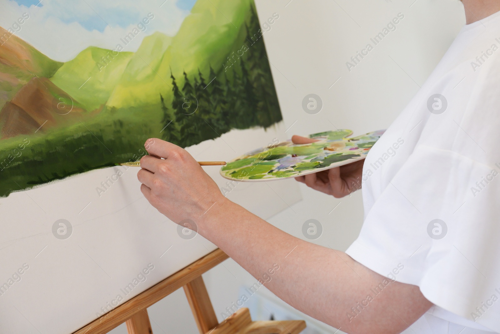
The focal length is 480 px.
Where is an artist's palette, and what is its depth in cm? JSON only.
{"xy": [300, 156], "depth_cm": 74.2}
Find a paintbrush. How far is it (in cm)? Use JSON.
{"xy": [199, 162], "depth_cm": 64.2}
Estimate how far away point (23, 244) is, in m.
0.617
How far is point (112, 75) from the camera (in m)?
0.703
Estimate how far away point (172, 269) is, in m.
0.776
